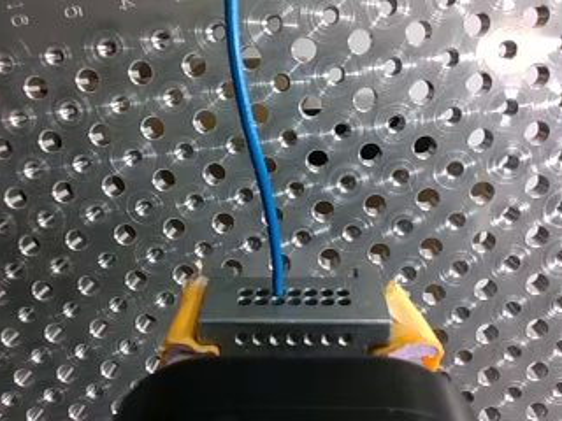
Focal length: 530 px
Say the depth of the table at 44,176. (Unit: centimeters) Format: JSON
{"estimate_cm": 21}
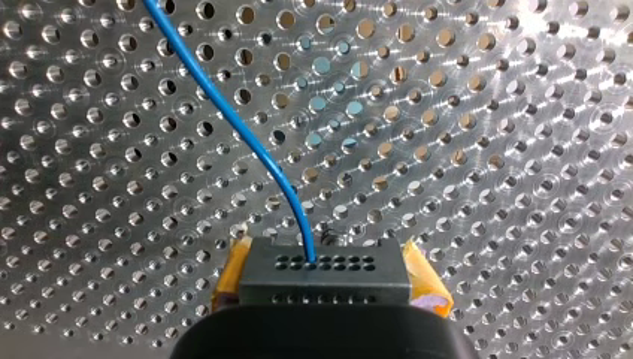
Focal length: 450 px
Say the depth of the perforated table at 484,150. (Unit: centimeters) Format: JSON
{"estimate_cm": 24}
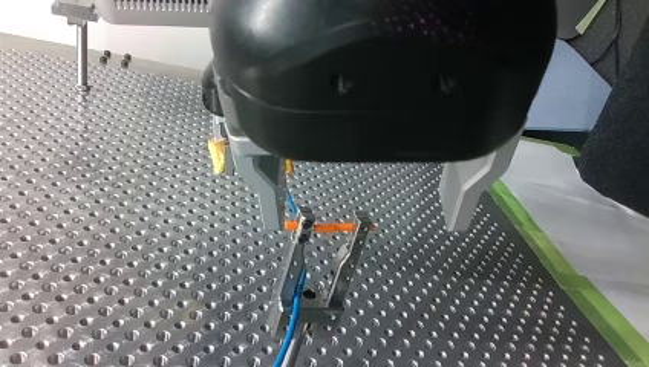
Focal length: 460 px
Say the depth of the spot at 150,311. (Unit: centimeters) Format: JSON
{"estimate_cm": 33}
